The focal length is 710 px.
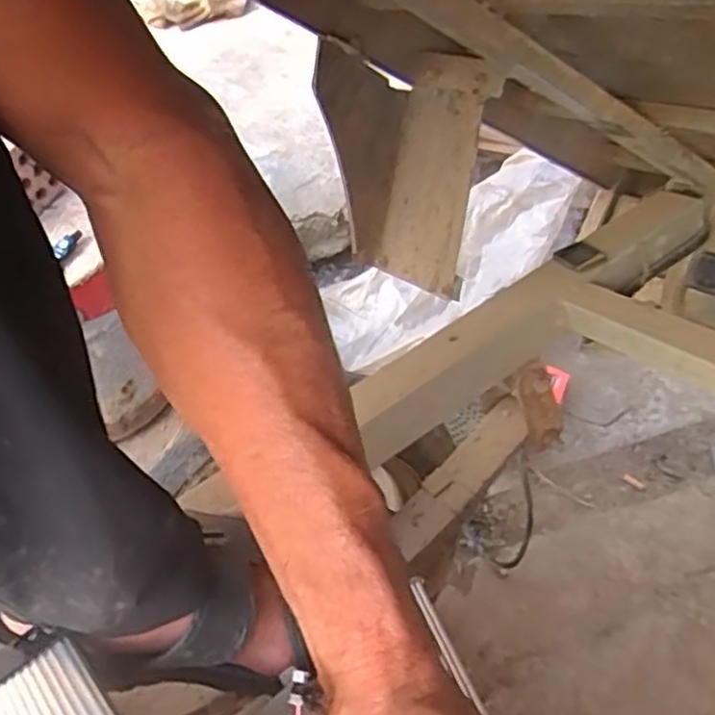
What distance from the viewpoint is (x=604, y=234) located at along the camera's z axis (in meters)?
0.719

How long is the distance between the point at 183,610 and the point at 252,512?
161 mm

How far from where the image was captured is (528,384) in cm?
67.0

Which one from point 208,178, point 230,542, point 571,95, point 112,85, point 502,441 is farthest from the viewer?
point 502,441

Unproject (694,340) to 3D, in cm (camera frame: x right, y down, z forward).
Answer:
(26.8, -1.7, 59.0)

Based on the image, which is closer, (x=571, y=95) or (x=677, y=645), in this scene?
(x=571, y=95)

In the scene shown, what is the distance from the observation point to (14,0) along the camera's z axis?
21.2 centimetres

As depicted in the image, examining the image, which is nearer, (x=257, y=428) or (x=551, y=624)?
(x=257, y=428)

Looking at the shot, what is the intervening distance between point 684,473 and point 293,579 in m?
1.051

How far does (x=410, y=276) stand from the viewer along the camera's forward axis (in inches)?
28.67

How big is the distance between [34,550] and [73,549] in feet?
0.066

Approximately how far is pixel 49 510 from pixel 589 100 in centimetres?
52.8

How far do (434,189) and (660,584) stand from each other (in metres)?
0.678

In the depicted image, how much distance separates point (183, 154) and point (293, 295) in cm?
7.3

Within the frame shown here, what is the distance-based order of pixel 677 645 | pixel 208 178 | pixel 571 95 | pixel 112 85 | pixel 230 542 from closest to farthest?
pixel 112 85 → pixel 208 178 → pixel 230 542 → pixel 571 95 → pixel 677 645

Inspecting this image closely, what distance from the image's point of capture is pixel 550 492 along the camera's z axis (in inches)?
45.33

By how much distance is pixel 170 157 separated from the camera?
277 millimetres

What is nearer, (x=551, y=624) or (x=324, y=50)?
(x=324, y=50)

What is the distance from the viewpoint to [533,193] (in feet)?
4.312

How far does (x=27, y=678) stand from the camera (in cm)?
39.8

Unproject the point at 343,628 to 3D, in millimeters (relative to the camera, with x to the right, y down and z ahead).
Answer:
(-6, 98, 272)

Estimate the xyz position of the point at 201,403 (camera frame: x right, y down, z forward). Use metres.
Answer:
(-0.065, 0.018, 0.295)

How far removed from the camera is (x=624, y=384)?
1274mm
